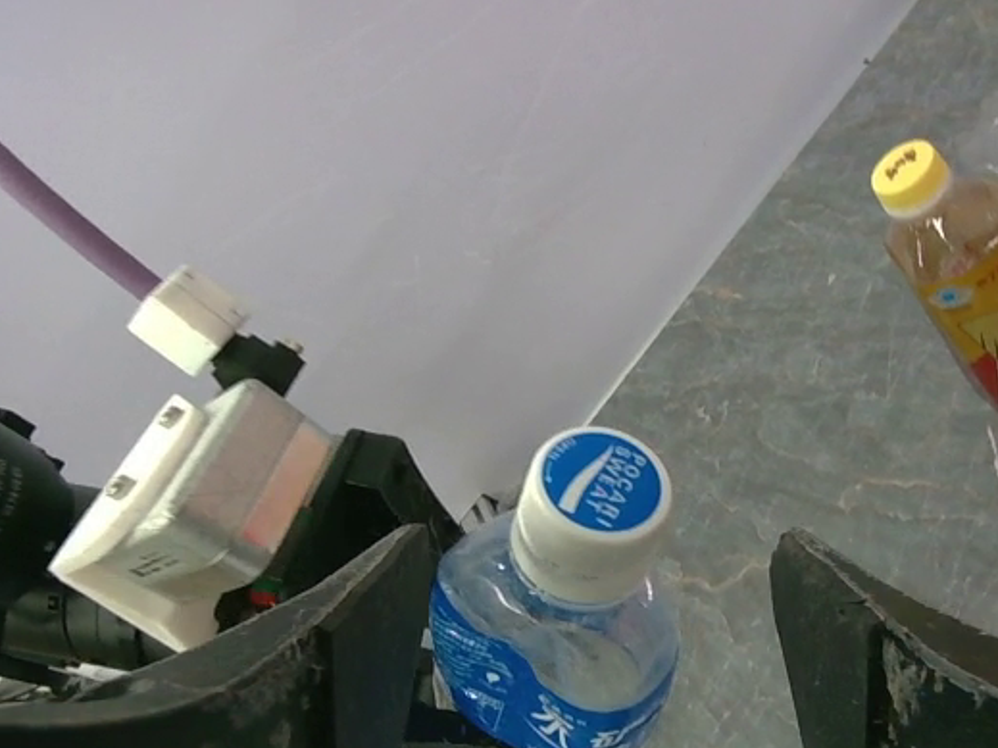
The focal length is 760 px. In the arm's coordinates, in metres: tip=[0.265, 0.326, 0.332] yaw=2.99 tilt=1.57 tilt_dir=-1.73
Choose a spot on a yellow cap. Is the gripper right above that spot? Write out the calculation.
Yellow cap: pixel (910, 175)
Spot straight below the gripper: (599, 545)
Offset right in the image ≈ 0.068 m
Offset up in the image ≈ 0.219 m
Image right, in the arm's axes = (cos(yaw), sin(yaw)) = (cos(2.99), sin(2.99)) = (-0.989, 0.151)
Image up, in the arm's axes = (-sin(yaw), cos(yaw)) = (-0.151, -0.989)
Move = offset right * image right + offset up * image up = 0.068 * (-0.989, 0.151) + 0.219 * (-0.151, -0.989) = (-0.100, -0.206) m
Goal = tip + move = (0.265, 0.326) + (-0.100, -0.206) = (0.165, 0.120) m
Distance to move = sqrt((-0.100)^2 + (-0.206)^2) = 0.229 m
Lined up (within 0.02 m)? 0.229 >= 0.02, so no
